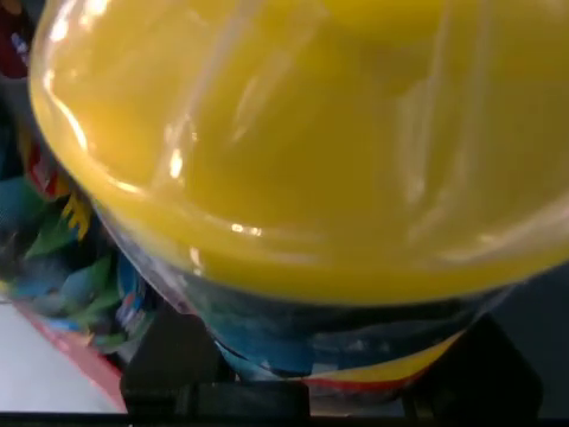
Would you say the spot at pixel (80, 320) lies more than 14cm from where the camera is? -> Yep.
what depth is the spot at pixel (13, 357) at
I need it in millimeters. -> Approximately 1211mm.
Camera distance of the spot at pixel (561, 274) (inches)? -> Approximately 11.9in.
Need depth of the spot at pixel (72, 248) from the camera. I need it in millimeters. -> Approximately 183mm.
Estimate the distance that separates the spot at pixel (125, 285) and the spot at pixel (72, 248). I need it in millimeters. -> Approximately 62mm.
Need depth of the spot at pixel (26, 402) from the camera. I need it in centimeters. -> Approximately 113.3cm.
